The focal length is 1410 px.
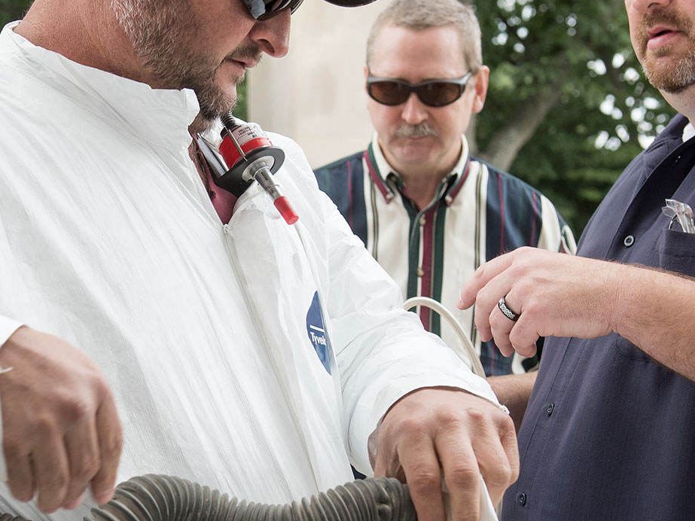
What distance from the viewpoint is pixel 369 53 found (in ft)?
14.6

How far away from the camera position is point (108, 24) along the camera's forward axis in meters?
1.84

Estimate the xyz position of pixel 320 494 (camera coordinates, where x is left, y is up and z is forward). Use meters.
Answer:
(0.03, -0.27, 1.65)

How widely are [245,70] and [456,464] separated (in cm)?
69

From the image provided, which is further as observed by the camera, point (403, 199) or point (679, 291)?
point (403, 199)

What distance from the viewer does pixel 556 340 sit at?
282cm

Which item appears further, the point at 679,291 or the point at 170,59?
the point at 679,291

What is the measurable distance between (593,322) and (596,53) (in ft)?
53.2

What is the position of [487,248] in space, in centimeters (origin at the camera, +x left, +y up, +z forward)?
(-41, 4, 437)

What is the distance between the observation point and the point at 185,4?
182 centimetres

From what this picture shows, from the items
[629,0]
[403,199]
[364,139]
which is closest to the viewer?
[629,0]

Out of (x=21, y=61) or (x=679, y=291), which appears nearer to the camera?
(x=21, y=61)

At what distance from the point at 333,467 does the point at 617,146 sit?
17196 mm

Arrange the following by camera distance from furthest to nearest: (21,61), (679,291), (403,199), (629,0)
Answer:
(403,199), (629,0), (679,291), (21,61)

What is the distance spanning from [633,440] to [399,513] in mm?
900

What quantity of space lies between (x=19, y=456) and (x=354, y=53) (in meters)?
10.0

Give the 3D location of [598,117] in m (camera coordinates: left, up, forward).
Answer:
(-3.12, 1.80, 18.64)

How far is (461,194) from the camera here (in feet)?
14.4

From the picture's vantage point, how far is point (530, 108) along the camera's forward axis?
58.8 ft

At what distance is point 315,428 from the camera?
1.81 metres

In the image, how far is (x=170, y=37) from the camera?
72.1 inches

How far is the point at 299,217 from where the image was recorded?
209 cm

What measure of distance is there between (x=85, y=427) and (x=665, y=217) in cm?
153
